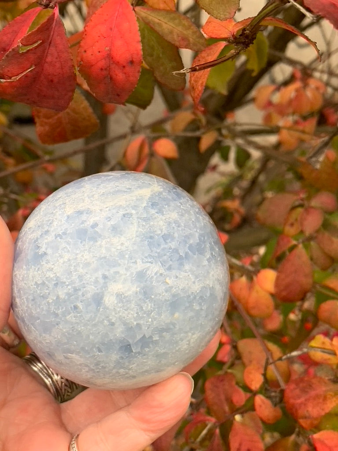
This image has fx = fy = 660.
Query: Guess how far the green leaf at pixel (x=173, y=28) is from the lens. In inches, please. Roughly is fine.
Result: 10 inches
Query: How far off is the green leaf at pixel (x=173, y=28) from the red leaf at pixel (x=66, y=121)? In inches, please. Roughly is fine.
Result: 3 inches
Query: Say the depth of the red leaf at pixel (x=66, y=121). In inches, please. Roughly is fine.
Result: 12 inches
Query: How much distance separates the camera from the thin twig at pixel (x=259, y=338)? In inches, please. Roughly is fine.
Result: 14 inches
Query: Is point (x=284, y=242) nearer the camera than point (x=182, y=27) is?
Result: no
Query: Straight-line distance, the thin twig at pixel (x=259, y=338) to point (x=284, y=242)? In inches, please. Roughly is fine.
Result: 2 inches
